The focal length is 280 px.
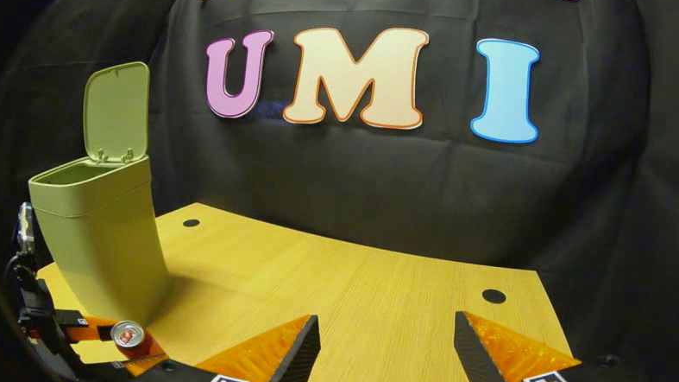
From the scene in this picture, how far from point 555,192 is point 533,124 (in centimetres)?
18.7

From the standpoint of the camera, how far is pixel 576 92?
449mm

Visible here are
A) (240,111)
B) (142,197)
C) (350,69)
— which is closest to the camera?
(142,197)

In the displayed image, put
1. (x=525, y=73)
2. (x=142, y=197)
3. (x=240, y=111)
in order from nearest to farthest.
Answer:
(x=142, y=197)
(x=525, y=73)
(x=240, y=111)

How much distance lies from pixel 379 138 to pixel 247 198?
45.3 cm

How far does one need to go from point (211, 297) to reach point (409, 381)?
0.386 meters

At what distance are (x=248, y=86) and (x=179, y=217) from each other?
515 mm

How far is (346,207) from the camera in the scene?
729mm

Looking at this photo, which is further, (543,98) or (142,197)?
(543,98)

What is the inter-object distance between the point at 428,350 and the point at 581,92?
69.9 centimetres

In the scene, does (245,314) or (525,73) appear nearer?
(245,314)

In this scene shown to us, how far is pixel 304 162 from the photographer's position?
745 millimetres

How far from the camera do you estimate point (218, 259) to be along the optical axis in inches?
24.06

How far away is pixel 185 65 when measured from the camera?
0.843 meters

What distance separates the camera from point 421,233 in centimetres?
66.8

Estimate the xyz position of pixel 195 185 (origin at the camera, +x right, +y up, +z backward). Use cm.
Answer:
(-51.9, 3.4, -92.7)

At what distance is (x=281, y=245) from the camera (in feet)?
2.294

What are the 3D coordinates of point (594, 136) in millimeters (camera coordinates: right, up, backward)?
(573, 167, -450)

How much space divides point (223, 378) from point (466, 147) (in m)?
0.630

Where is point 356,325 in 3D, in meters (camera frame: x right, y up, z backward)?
(0.023, -0.250, -0.422)

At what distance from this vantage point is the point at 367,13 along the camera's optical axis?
1.992 feet

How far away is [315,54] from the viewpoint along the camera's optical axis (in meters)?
0.670

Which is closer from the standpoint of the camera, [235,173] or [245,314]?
[245,314]
